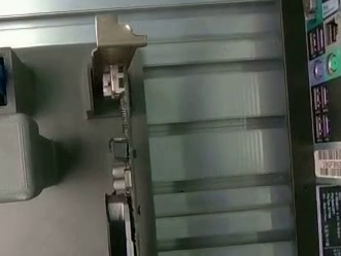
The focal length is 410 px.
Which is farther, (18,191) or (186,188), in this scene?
(186,188)

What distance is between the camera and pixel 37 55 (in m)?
0.267

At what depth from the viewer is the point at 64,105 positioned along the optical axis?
26.6 cm

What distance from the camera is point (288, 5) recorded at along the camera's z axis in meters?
0.280

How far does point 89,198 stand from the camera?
26.3 cm

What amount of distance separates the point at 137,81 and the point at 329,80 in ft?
0.381

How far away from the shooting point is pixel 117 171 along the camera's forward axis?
0.652 ft

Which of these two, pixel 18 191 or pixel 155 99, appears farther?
pixel 155 99

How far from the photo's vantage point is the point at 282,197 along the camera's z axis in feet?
0.943

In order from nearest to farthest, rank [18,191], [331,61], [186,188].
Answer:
[18,191]
[331,61]
[186,188]

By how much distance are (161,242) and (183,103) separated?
0.096m

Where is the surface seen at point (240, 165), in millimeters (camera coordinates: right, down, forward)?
(47, 26, 285)

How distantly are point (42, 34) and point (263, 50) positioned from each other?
150 mm

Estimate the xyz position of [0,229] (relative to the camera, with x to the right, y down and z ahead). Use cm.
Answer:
(-11.2, 6.7, 25.1)

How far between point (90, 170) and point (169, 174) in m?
0.054

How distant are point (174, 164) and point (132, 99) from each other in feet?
0.172

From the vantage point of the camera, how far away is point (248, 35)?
29.2 cm

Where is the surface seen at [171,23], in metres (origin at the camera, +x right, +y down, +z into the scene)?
(0.000, -0.071, 0.286)

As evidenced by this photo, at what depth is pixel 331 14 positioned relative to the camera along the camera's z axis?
25.5 centimetres

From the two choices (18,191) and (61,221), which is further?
(61,221)

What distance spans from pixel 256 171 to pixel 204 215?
4.6cm

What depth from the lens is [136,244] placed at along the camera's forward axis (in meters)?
0.191

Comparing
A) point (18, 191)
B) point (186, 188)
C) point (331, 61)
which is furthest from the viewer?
point (186, 188)
